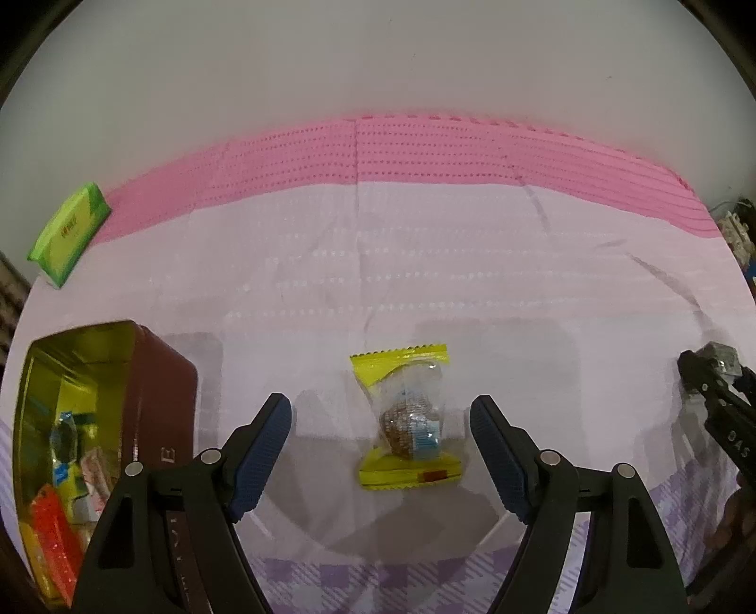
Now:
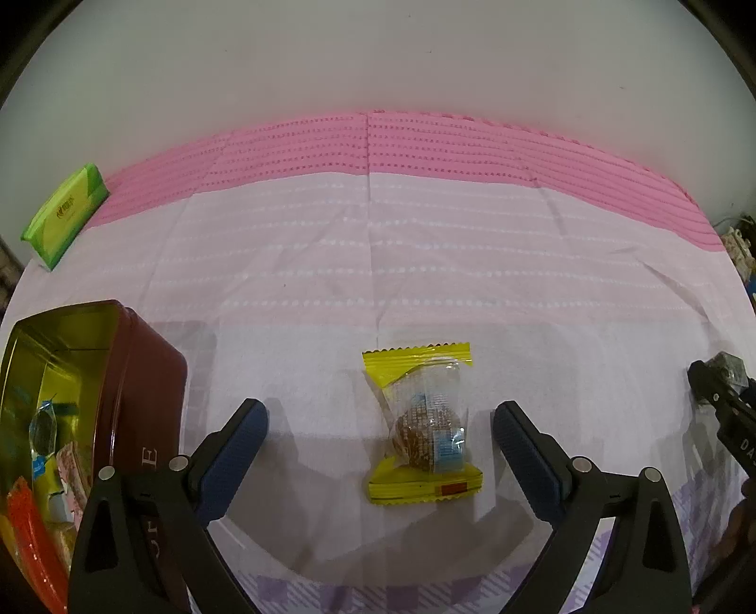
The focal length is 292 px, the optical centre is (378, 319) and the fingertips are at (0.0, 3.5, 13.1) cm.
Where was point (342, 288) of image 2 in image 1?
[334, 296]
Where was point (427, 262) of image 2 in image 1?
[412, 268]
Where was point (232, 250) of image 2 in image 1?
[233, 264]
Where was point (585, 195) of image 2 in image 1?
[572, 189]
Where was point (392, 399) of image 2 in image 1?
[377, 397]
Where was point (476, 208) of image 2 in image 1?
[460, 211]
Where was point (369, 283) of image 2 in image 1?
[358, 291]
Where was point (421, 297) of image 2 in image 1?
[406, 302]
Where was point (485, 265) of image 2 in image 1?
[467, 267]
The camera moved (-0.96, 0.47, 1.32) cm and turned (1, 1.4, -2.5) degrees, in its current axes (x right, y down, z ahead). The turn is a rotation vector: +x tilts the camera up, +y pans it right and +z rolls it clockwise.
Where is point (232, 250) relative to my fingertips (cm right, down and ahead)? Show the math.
In image 1: (233, 264)
Lens distortion: too large to triangulate
Depth by eye ≈ 15.6 cm
Right of the camera ≈ -8.8 cm
Down from the camera ≈ -4.1 cm
From the fingertips = (right, down, depth) - fingertips = (-8.8, -4.1, 15.6) - (0.0, 3.5, 13.1) = (-8.8, -7.6, 2.5) cm
Between the fingers? no
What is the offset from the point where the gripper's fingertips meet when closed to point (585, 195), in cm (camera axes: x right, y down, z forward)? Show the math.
In image 1: (572, 189)
Lens distortion: too large to triangulate
Depth by eye ≈ 19.3 cm
Right of the camera ≈ 18.3 cm
Down from the camera ≈ -10.9 cm
From the fingertips = (right, down, depth) - fingertips = (18.3, -10.9, 19.3) - (0.0, 3.5, 13.1) = (18.3, -14.4, 6.2) cm
Between the fingers? no
